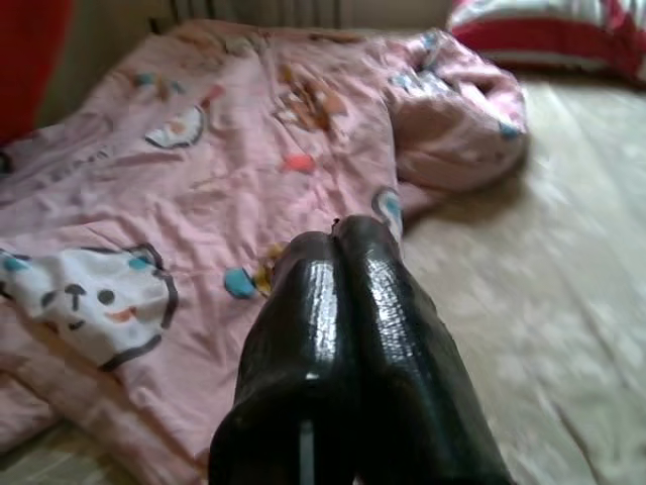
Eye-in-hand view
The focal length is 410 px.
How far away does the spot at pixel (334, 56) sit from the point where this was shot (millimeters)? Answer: 1058 mm.
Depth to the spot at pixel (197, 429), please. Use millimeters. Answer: 334 mm.
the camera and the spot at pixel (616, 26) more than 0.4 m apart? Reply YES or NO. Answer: YES.
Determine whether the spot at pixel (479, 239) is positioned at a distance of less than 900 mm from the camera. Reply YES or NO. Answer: YES.
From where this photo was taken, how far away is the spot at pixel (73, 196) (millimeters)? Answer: 564 mm.
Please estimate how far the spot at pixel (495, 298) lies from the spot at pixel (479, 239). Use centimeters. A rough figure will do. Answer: 10 cm.
